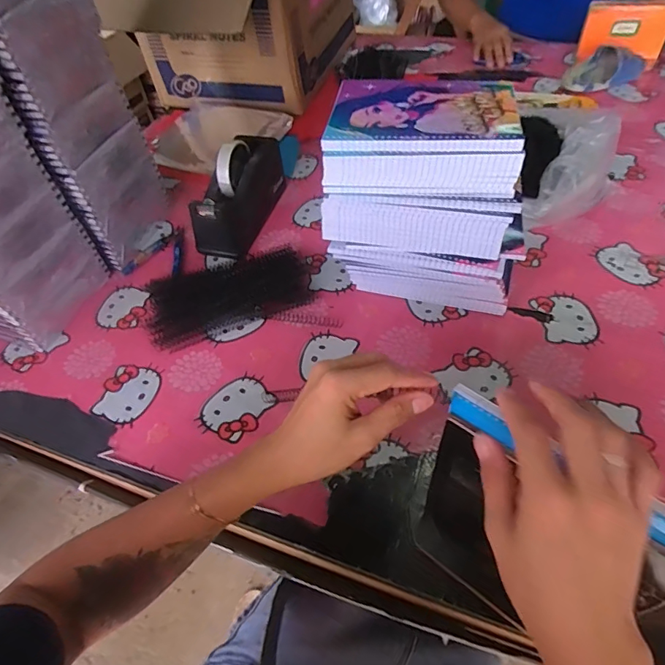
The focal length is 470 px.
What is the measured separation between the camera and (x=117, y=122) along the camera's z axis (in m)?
0.66

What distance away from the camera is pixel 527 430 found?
0.28 m

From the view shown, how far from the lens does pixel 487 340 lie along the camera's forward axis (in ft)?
1.94

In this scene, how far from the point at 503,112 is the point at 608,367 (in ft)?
1.03

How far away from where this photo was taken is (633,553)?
0.849 ft

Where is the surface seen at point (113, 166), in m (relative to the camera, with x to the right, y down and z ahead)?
(-0.317, -0.241, 0.681)

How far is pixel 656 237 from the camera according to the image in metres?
0.68

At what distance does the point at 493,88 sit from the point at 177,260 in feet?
1.62

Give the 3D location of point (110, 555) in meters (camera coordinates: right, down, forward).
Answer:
(-0.169, 0.169, 0.358)

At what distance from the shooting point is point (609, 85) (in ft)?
3.17

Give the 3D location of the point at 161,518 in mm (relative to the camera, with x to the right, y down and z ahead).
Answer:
(-133, 145, 366)

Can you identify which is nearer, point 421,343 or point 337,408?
point 337,408

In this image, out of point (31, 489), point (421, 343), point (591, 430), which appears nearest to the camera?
point (591, 430)

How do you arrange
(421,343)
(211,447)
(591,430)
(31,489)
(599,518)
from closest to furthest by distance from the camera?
1. (599,518)
2. (591,430)
3. (211,447)
4. (421,343)
5. (31,489)

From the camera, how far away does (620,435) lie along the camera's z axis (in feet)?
0.92

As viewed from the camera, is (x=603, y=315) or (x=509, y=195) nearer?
(x=509, y=195)

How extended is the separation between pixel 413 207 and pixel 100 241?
0.47 meters

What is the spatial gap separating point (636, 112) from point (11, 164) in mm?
1046

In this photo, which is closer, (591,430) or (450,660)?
(591,430)

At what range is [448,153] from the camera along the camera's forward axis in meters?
0.47

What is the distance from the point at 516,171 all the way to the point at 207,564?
4.109 feet

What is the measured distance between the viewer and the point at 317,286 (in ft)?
2.22

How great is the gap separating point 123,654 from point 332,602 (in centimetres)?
96.9
